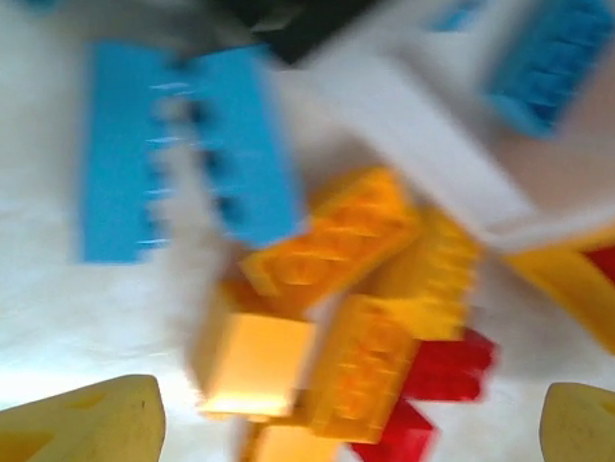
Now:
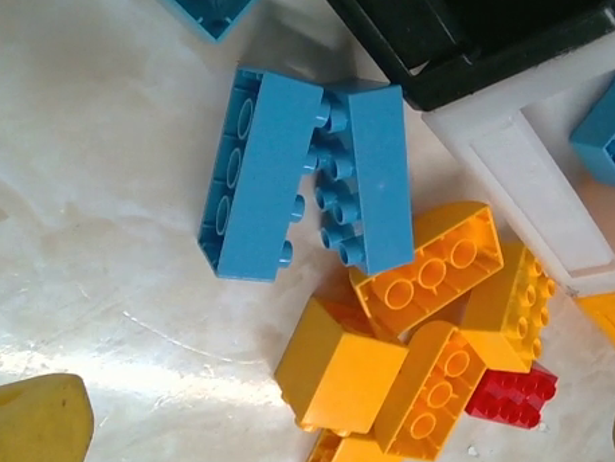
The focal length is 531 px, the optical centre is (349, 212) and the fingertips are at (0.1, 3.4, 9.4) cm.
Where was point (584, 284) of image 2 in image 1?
[506, 239]
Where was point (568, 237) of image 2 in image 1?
[477, 190]
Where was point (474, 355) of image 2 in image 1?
[397, 326]
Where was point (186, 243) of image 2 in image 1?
[63, 235]
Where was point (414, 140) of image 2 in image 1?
[303, 108]
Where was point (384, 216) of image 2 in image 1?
[263, 185]
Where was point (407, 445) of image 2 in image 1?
[343, 426]
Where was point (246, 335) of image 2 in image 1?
[149, 326]
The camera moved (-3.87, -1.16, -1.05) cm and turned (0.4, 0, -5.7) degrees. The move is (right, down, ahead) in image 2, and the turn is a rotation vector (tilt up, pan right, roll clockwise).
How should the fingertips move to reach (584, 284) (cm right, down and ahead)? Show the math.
Match in image 1: (506, 239)
Lens distortion: small
Without the rotation = (506, 239) rotated by (-0.4, 0, 5.7) degrees = (502, 258)
Disparity in x = 502 − 584 = -82 px
Pixels from centre = 502 − 349 = 153 px
Depth = (focal length × move right − pixels from centre × move ahead) ÷ disparity = (531 × (-3.87) − 153 × (-1.05)) ÷ (-82) = (-2054.97 − (-160.65)) ÷ (-82) = -1894.32 ÷ (-82) = 23.1 cm
Right of the camera = (x − centre x) × depth ÷ focal length = (584 − 349) × 23.1 ÷ 531 = 10.2 cm
Down from the camera = (y − centre y) × depth ÷ focal length = (284 − 212) × 23.1 ÷ 531 = 3.1 cm
Offset = (right, down, depth) − fingertips = (10.2, 3.1, 23.1) − (0.1, 3.4, 9.4) = (10.1, -0.3, 13.7) cm
Is that point where the fingertips would close? no
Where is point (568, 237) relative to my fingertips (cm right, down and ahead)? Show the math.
Match in image 1: (477, 190)
Lens distortion: small
Without the rotation = (477, 190) rotated by (-0.4, 0, 5.7) degrees = (478, 207)
Disparity in x = 478 − 568 = -90 px
Pixels from centre = 478 − 349 = 129 px
Depth = (focal length × move right − pixels from centre × move ahead) ÷ disparity = (531 × (-3.87) − 129 × (-1.05)) ÷ (-90) = (-2054.97 − (-135.45)) ÷ (-90) = -1919.52 ÷ (-90) = 21.3 cm
Right of the camera = (x − centre x) × depth ÷ focal length = (568 − 349) × 21.3 ÷ 531 = 8.8 cm
Down from the camera = (y − centre y) × depth ÷ focal length = (237 − 212) × 21.3 ÷ 531 = 1.0 cm
Offset = (right, down, depth) − fingertips = (8.8, 1.0, 21.3) − (0.1, 3.4, 9.4) = (8.7, -2.4, 11.9) cm
Is that point where the fingertips would close? no
